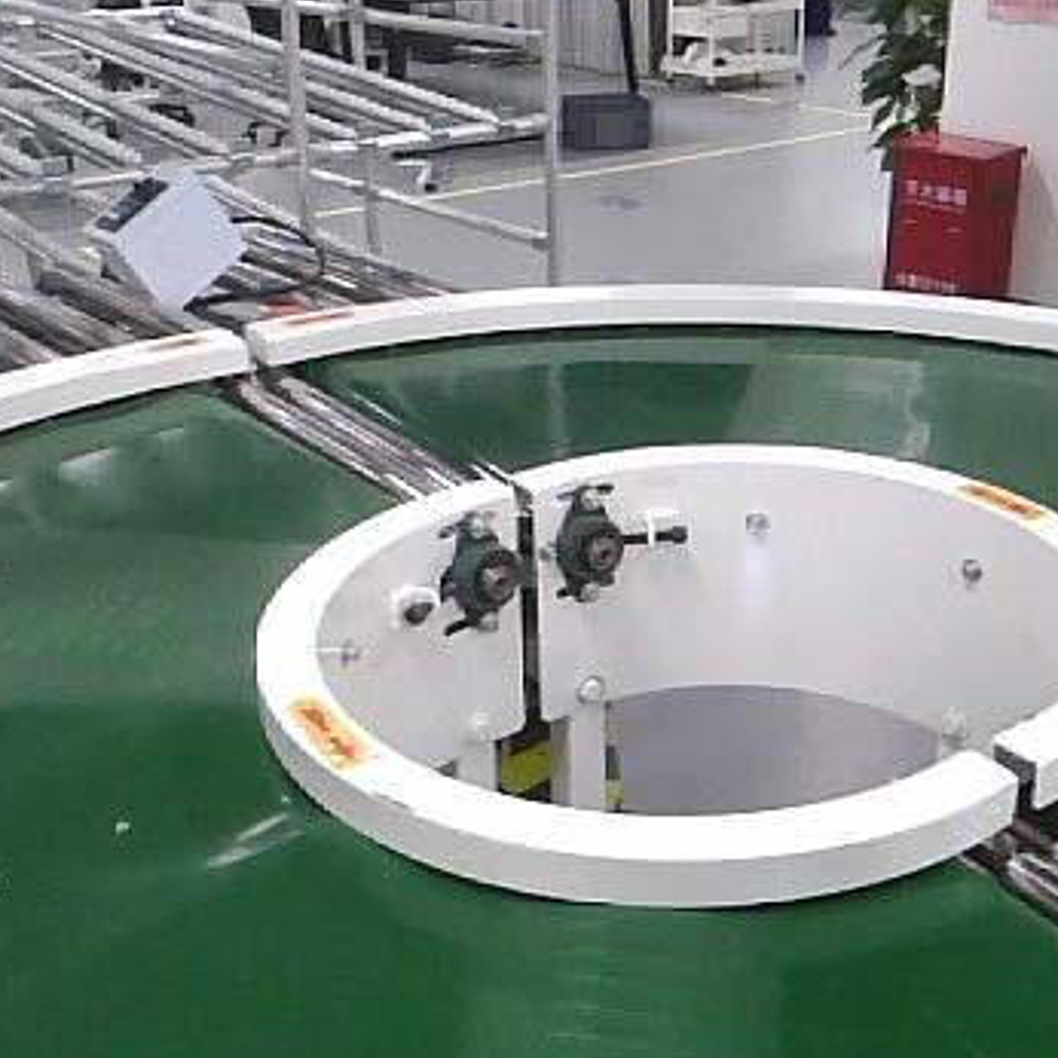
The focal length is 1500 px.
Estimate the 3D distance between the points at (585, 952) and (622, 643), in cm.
60.3
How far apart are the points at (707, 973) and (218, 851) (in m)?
0.305
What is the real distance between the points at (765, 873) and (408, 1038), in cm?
20.5
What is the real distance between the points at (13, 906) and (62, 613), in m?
0.362
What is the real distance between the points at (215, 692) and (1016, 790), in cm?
53.1
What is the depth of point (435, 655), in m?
1.249
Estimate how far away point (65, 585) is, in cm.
121.0
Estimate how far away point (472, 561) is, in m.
1.220
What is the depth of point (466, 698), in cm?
128.9
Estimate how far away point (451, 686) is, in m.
1.271
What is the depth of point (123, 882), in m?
0.867
